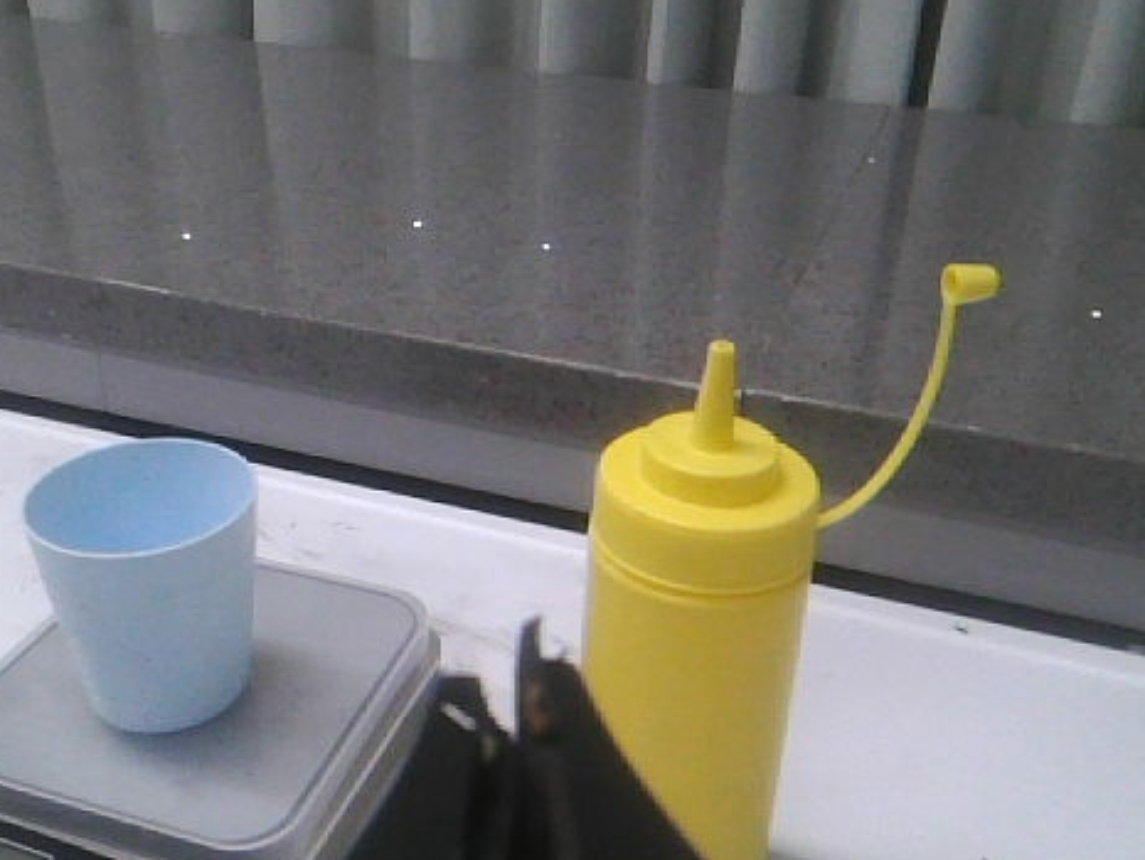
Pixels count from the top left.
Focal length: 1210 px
If someone behind the camera can't find the bottle @ [705, 521], should I say check to the left or right of the cup?
right
Where, right or left, would the cup be in a top-bottom flipped copy of the picture?
left
